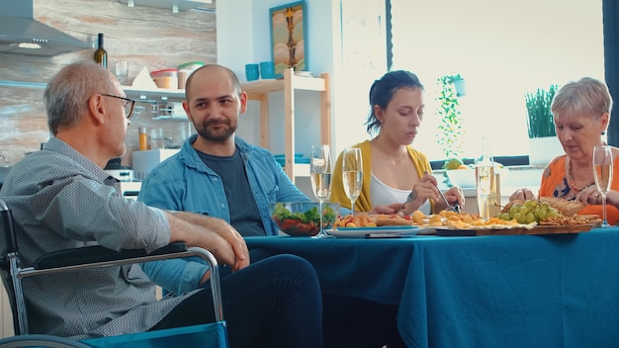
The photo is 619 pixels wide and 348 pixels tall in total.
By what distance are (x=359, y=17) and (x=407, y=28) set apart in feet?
1.02

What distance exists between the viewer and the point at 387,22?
5.52 metres

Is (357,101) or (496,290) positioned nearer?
(496,290)

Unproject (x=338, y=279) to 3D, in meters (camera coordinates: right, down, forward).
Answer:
(0.06, 0.23, 1.95)

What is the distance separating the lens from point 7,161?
4.95 meters

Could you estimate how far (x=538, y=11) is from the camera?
181 inches

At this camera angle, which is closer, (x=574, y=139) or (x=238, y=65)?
(x=574, y=139)

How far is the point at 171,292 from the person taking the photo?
2262 millimetres

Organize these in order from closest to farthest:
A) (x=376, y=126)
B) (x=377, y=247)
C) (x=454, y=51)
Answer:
(x=377, y=247)
(x=376, y=126)
(x=454, y=51)

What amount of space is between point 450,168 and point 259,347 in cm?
252

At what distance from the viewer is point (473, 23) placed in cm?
496

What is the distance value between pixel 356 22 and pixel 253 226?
9.71 feet

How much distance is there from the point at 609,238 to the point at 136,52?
3916 mm

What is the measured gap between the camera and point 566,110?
115 inches

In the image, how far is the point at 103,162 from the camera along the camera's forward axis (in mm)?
2121

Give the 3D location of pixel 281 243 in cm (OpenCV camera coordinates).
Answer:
(-7, 17, 214)

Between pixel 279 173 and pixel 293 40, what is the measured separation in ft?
9.07

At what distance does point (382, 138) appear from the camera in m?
3.39

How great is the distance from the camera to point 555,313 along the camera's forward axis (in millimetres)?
2000

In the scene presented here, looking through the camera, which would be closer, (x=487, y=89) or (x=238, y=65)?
(x=487, y=89)

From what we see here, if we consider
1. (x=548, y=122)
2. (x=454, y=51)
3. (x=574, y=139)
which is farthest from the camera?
(x=454, y=51)

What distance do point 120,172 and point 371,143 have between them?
2.10 m

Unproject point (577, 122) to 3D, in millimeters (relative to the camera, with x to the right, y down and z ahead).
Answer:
(884, -171, 2883)
